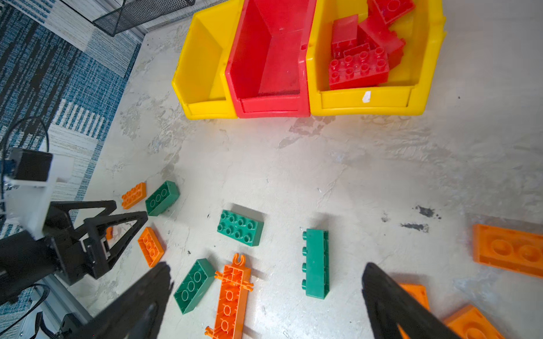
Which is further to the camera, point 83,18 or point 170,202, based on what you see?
point 83,18

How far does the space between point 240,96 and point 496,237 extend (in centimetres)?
31.5

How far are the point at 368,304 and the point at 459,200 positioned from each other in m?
0.181

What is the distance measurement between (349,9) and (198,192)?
0.362 metres

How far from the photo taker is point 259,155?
0.315 m

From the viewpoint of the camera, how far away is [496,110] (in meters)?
0.205

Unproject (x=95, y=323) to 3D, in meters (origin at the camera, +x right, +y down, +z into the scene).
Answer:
(-0.055, 0.045, 0.060)

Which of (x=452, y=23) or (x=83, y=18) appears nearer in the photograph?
(x=452, y=23)

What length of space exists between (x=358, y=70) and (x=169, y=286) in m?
0.258

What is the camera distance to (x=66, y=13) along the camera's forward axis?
50.8cm

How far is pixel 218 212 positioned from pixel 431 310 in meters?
0.277

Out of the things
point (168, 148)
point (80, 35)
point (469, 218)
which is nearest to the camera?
point (469, 218)

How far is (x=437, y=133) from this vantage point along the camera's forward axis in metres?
0.222

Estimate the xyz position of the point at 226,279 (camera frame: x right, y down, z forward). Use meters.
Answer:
(-0.060, 0.136, 0.261)

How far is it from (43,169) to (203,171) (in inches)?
7.71

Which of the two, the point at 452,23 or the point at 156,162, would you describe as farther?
the point at 156,162

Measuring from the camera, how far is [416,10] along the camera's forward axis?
0.229 meters

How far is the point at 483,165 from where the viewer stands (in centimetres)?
20.0

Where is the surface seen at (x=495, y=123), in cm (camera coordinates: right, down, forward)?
(22.5, -4.4, 20.3)

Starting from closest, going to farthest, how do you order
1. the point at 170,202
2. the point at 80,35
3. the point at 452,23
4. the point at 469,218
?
the point at 469,218
the point at 452,23
the point at 170,202
the point at 80,35

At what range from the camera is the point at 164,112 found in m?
0.462

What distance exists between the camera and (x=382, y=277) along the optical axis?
83 millimetres

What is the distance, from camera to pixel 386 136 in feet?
0.797
